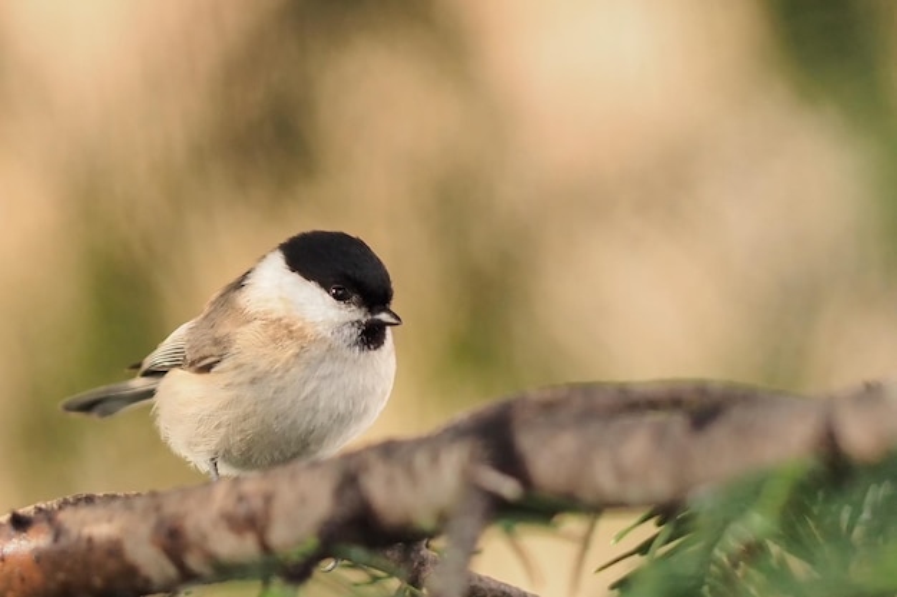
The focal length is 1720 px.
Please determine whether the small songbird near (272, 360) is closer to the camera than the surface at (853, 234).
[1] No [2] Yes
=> 1
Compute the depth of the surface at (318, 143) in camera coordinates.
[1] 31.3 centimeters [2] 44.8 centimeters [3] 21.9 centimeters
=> 2
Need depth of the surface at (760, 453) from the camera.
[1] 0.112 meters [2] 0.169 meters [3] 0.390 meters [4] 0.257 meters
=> 4
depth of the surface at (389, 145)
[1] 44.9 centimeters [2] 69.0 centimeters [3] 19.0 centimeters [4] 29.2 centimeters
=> 1
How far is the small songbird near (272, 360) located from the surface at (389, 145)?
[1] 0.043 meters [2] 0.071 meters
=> 2
